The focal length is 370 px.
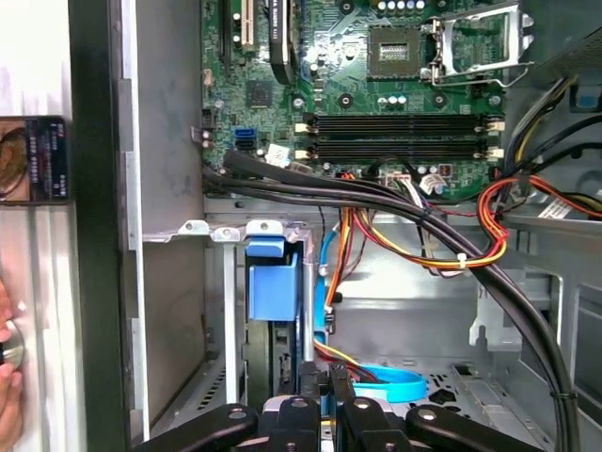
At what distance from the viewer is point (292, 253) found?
0.622 ft

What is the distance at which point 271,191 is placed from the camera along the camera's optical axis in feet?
0.815

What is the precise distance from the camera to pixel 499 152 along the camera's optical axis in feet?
0.924

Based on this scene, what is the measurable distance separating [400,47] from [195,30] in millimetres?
168

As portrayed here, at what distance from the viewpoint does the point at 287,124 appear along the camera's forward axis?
31.1cm

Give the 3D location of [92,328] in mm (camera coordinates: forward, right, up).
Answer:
(167, -94, -44)

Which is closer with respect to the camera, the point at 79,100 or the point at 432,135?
the point at 79,100

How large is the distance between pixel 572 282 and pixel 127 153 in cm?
24.7

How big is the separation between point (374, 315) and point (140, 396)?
214 mm

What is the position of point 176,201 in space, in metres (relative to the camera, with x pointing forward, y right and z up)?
(0.274, -0.092, 0.021)

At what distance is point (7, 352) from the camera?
35.6 cm

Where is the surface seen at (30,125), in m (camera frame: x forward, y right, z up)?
(0.334, -0.246, 0.095)

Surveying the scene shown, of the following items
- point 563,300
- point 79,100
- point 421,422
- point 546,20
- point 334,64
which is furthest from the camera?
point 334,64

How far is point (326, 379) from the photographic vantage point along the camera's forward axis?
0.484 feet

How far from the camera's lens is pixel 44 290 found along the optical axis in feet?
1.178

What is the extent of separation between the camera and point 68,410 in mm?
365

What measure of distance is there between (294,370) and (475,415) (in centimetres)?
15.5

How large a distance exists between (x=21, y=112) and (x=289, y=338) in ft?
1.126

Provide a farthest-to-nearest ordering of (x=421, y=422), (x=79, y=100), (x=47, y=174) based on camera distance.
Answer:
(x=47, y=174) → (x=79, y=100) → (x=421, y=422)

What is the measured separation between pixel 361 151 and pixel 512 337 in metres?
0.179

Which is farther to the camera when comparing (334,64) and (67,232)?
(67,232)

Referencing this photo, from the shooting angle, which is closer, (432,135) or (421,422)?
(421,422)

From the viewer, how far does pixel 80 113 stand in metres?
0.161
